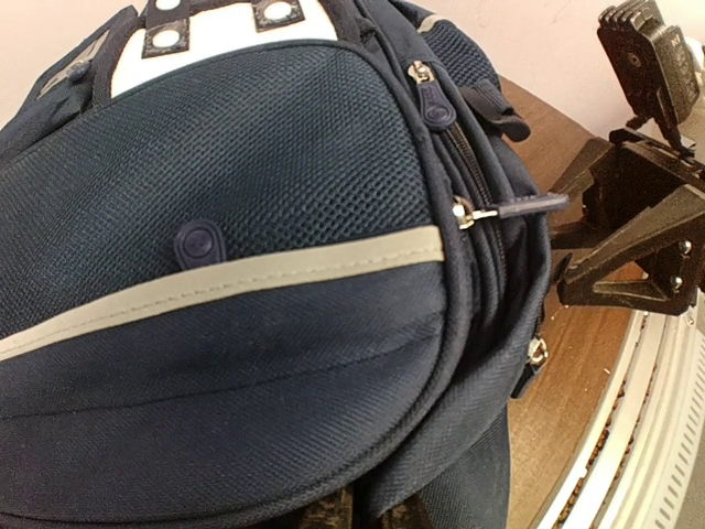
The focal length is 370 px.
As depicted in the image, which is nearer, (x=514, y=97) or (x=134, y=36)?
(x=134, y=36)

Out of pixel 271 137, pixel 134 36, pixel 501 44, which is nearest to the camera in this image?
pixel 271 137

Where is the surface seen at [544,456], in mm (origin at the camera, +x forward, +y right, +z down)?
(212, 125, 124)

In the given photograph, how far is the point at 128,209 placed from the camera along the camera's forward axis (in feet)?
0.297

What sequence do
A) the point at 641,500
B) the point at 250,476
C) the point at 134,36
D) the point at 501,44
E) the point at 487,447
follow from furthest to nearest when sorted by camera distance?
the point at 501,44
the point at 641,500
the point at 134,36
the point at 487,447
the point at 250,476

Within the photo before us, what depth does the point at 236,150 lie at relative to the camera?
100mm

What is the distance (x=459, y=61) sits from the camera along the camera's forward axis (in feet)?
0.567

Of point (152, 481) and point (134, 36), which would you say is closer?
point (152, 481)

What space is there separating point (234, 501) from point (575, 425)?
0.252 metres

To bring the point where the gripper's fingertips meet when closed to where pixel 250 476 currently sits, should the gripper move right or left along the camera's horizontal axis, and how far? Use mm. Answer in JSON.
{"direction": "left", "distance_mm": 26}

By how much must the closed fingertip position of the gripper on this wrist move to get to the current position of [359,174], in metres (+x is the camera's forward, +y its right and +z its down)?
(0.006, -0.002, -0.081)

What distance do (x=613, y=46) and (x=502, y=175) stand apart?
0.089 metres

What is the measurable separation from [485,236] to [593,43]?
2.060ft

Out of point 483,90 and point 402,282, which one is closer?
point 402,282

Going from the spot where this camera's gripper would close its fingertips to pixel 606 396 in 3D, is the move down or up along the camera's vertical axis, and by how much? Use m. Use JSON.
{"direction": "down", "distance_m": 0.044}

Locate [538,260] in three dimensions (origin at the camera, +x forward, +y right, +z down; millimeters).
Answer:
(110, 57, -5)

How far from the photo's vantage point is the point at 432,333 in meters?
0.090

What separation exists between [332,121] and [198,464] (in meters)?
0.101

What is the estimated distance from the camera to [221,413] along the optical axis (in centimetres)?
8.1

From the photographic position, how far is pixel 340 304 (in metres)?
0.088

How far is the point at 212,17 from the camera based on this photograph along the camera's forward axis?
0.507 ft

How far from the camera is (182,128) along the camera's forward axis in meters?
0.100

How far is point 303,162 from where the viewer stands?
3.94 inches

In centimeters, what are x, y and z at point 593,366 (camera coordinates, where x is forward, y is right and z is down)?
(25.9, 19.1, 7.4)

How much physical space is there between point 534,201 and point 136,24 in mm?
224

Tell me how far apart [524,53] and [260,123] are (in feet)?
2.221

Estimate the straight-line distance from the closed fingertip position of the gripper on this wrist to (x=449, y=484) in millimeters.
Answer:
35
